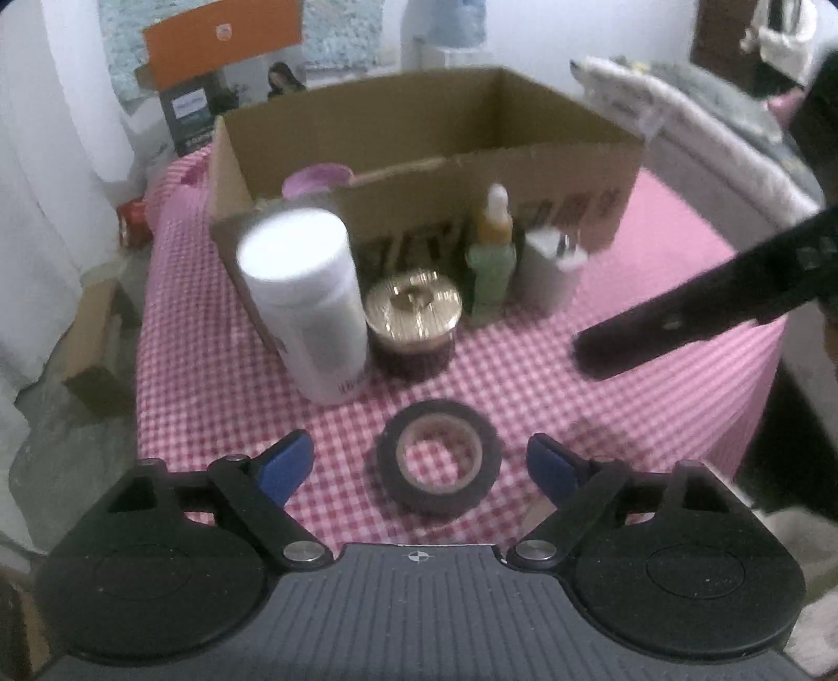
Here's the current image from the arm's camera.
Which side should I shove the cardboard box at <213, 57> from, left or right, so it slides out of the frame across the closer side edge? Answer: right
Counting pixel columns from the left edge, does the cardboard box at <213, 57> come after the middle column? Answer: no
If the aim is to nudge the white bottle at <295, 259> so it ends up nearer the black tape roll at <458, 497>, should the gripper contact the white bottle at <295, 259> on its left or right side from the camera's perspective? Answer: left
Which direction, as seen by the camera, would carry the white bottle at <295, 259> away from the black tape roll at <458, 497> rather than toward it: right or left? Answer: left
